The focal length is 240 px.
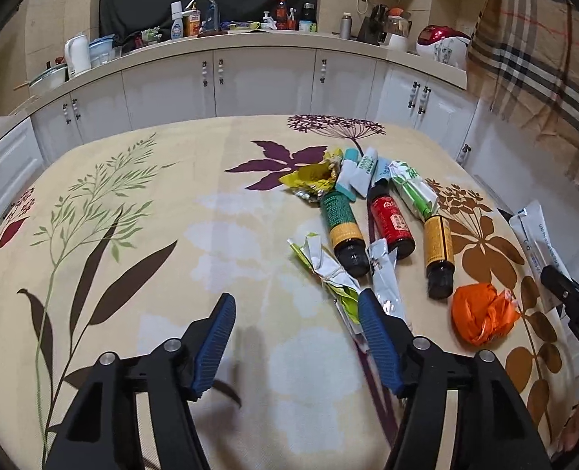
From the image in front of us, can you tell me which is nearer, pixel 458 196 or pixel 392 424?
pixel 392 424

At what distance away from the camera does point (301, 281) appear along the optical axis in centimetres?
15.8

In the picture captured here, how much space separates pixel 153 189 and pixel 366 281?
22.1 cm

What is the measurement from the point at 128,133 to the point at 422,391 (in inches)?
20.09

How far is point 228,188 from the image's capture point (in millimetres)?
223

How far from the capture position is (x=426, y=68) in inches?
23.94

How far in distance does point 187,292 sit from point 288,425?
0.335ft

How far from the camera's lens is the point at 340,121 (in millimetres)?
366

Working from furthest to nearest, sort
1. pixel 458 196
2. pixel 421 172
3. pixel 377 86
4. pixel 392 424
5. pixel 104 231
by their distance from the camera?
pixel 377 86 > pixel 421 172 > pixel 458 196 > pixel 104 231 > pixel 392 424

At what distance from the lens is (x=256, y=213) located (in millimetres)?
201

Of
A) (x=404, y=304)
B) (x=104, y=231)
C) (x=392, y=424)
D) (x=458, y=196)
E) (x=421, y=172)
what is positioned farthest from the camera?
(x=421, y=172)

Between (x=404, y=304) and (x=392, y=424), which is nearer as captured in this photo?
(x=392, y=424)

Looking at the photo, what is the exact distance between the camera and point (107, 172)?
0.250 metres

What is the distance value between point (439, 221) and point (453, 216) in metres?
0.066

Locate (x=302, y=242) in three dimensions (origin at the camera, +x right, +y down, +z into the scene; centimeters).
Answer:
(0.9, 0.6, 18.1)

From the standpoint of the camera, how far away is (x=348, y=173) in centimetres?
23.0

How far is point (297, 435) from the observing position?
0.296 ft

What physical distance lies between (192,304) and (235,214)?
0.286ft

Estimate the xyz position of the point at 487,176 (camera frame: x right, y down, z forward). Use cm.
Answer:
(56.9, -17.0, 50.4)

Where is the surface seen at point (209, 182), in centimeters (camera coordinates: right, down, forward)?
(-8.1, -5.3, 23.0)

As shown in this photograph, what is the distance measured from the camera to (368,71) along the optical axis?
2.922ft

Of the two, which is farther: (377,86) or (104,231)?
(377,86)

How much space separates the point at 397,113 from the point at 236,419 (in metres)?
1.136
